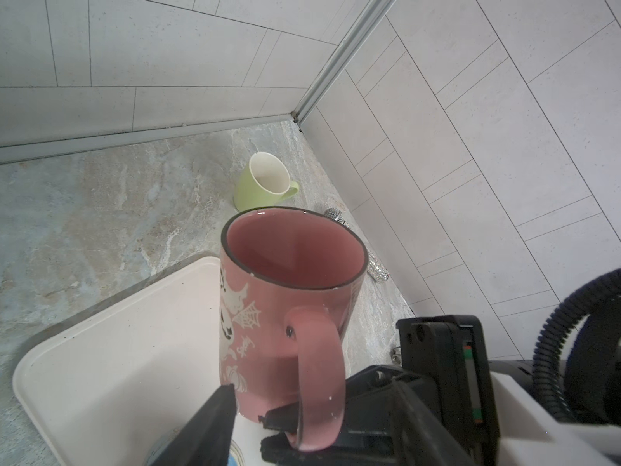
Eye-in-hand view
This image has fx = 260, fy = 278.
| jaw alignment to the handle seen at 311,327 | 1mm to the left, 11mm up. |
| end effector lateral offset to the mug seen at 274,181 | 71mm to the left. |
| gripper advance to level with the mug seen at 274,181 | 430mm. |
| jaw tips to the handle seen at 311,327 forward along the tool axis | 20mm. |
